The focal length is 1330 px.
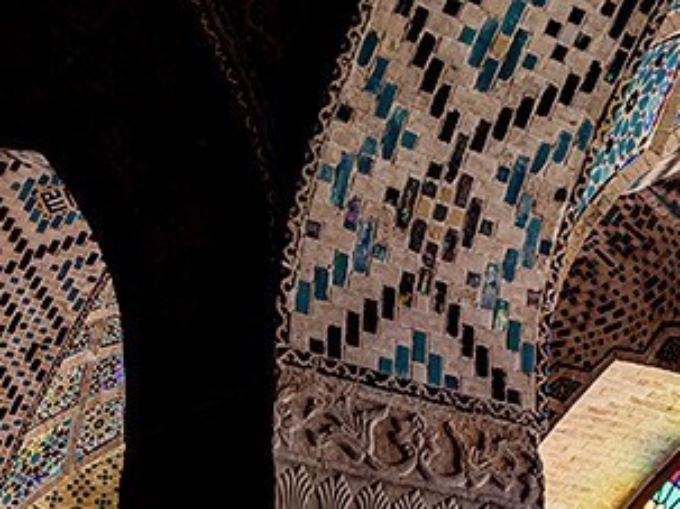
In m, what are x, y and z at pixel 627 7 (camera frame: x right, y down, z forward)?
(0.75, -0.64, 3.53)

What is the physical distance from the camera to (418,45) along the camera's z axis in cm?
336

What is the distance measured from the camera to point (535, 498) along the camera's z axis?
3304 millimetres

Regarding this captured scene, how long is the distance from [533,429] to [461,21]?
1.05m

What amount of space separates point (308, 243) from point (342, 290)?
14cm

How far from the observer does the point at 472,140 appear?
345 centimetres

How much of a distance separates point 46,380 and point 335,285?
10.7ft

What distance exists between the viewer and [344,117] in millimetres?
3322

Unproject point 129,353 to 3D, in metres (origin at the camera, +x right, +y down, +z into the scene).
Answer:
(-0.58, 0.27, 3.63)

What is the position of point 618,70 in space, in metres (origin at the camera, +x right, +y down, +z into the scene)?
(0.74, -0.48, 3.58)

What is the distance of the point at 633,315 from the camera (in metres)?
7.56

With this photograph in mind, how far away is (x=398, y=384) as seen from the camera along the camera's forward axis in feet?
10.7

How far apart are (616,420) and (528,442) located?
573cm

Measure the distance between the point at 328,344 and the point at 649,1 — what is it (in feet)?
4.13

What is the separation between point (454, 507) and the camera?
3.17 meters

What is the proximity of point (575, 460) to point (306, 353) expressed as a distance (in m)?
6.39

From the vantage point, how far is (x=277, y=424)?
3.01 meters

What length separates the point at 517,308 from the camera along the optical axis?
3.51 m
